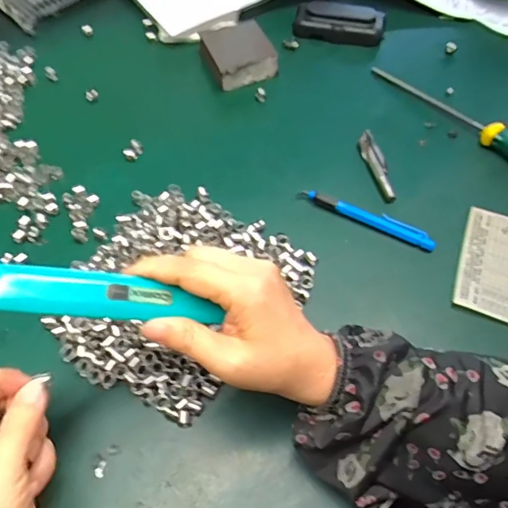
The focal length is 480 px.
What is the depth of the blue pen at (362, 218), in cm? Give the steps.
Opposite edges: (305, 191), (436, 246)
Actual size across the line of sight ≈ 12.4 cm
Size in pixels = √((436 - 305)² + (246 - 191)²) = 142 px
Distance from the camera = focal length · actual size / size in pixels = 480 · 12.4 / 142 = 41.9 cm
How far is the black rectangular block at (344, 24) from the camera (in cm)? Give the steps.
Opposite edges: (295, 17), (384, 29)
Actual size across the line of sight ≈ 10.7 cm
Size in pixels = √((384 - 295)² + (29 - 17)²) = 90 px
Distance from the camera = focal length · actual size / size in pixels = 480 · 10.7 / 90 = 57.1 cm
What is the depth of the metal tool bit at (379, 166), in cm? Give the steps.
Opposite edges: (361, 134), (395, 199)
Actual size across the line of sight ≈ 7.0 cm
Size in pixels = √((395 - 361)² + (199 - 134)²) = 73 px
Distance from the camera = focal length · actual size / size in pixels = 480 · 7.0 / 73 = 46.0 cm
